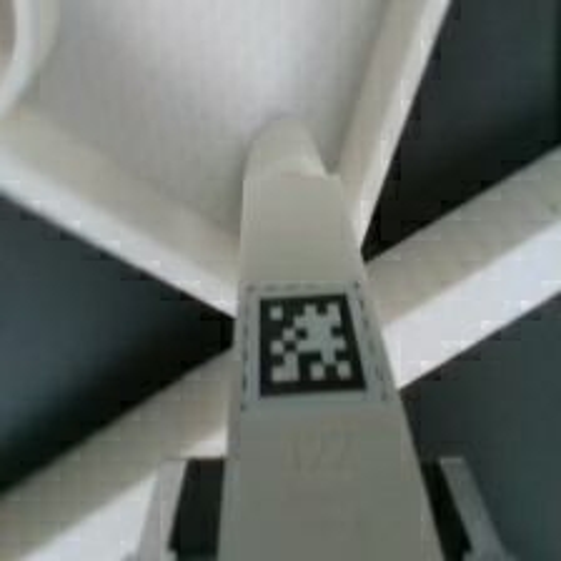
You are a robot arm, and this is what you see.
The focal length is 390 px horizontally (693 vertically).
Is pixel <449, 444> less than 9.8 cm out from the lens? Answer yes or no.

no

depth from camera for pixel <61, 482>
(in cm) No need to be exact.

18 cm.

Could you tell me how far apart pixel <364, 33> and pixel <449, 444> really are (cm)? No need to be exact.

~14 cm

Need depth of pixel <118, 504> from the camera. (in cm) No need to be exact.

Somewhere near 16 cm.

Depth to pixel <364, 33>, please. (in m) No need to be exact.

0.16 m.

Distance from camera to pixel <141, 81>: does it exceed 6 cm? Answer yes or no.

yes

